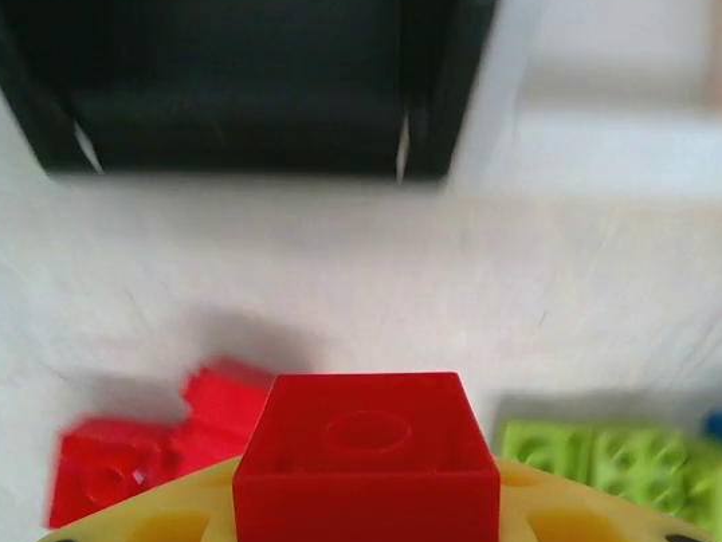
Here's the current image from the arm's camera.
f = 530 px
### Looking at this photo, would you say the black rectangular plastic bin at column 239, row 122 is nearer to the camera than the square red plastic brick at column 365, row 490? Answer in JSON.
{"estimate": false}

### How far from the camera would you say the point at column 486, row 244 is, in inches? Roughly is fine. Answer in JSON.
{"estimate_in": 8}

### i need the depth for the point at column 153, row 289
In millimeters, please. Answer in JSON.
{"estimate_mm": 186}

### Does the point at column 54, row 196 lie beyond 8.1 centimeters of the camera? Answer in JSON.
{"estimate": true}

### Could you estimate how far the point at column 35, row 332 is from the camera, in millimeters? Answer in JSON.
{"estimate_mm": 183}

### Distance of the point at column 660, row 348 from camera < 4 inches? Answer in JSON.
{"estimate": false}

